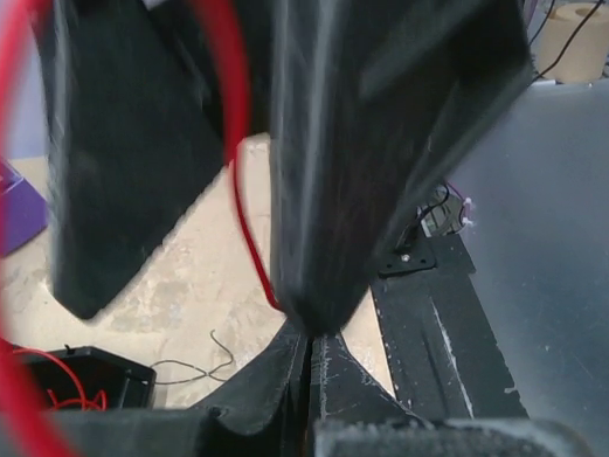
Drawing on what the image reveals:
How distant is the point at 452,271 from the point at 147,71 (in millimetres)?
448

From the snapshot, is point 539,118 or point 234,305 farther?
point 539,118

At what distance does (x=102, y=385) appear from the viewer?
0.425 m

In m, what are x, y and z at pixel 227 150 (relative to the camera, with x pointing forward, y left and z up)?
(0.156, 0.026, 0.026)

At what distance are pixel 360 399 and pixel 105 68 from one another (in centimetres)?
10.2

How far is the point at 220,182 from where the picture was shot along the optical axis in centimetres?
69.3

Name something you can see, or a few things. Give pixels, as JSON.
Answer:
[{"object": "red cable", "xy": [235, 116]}]

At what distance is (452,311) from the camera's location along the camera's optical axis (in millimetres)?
473

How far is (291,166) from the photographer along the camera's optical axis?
6.5 cm

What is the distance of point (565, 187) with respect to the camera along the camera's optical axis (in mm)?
596

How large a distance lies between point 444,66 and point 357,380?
6.5 centimetres

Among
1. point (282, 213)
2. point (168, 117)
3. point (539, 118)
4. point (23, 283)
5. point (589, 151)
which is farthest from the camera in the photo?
point (539, 118)

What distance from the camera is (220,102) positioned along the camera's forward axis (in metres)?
0.149

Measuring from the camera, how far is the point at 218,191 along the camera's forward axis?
67.9 centimetres

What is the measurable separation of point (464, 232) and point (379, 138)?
0.518 m

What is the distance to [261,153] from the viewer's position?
74.0cm

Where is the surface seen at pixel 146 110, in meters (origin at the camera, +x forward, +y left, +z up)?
(0.131, 0.044, 0.033)

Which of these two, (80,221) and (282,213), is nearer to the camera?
(282,213)
